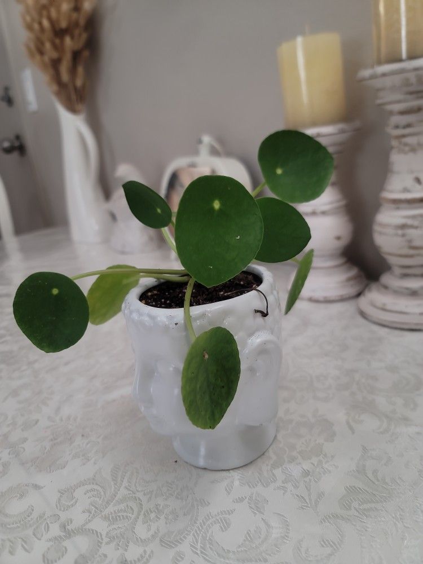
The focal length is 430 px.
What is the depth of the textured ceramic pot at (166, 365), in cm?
32.7
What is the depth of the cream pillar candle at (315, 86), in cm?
63.1
